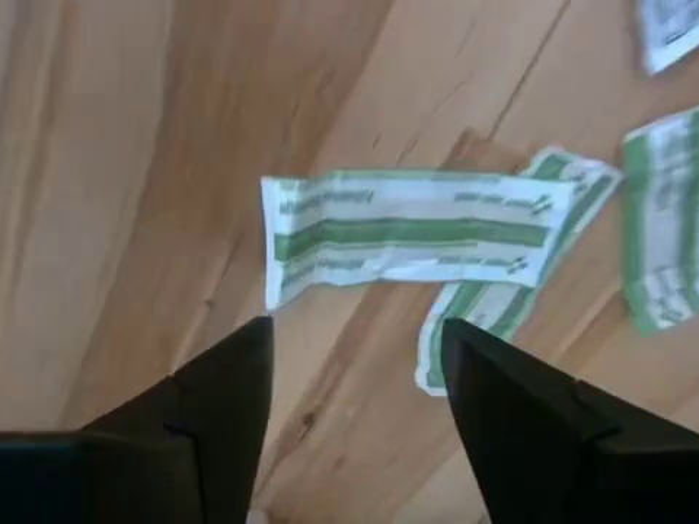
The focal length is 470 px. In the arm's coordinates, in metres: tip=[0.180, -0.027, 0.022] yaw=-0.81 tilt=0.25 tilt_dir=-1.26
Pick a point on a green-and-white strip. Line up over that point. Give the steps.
Green-and-white strip: pixel (409, 232)
Going straight down, the gripper lands at: (330, 287)
Error right in the picture ≈ 0.023 m
Error up in the picture ≈ 0.015 m
Picture right, in the arm's axes = (cos(yaw), sin(yaw)) = (cos(-0.81), sin(-0.81)) = (0.689, -0.724)
Picture up, in the arm's axes = (-sin(yaw), cos(yaw)) = (0.724, 0.689)
Move = error right × picture right + error up × picture up = 0.023 × (0.689, -0.724) + 0.015 × (0.724, 0.689) = (0.027, -0.006) m
New position = tip + move = (0.180, -0.027) + (0.027, -0.006) = (0.207, -0.033) m
Length of the move = √(0.027² + (-0.006)²) = 0.028 m
Lined up to begin with (within 0.02 m)? 0.028 ≥ 0.02, so no
